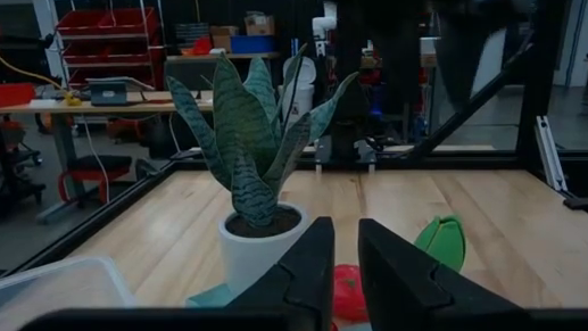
**Which is further off, the spot at (x=205, y=234) or the spot at (x=158, y=55)?
A. the spot at (x=205, y=234)
B. the spot at (x=158, y=55)**
B

**What's the additional depth of the spot at (x=121, y=47) compared with the spot at (x=519, y=181)?
A. 15.194 metres
B. 8.297 metres
C. 4.531 metres**
C

**As seen in the photo, which lies farther from the camera: the spot at (x=173, y=210) or the spot at (x=480, y=309)?
A. the spot at (x=480, y=309)
B. the spot at (x=173, y=210)**
B

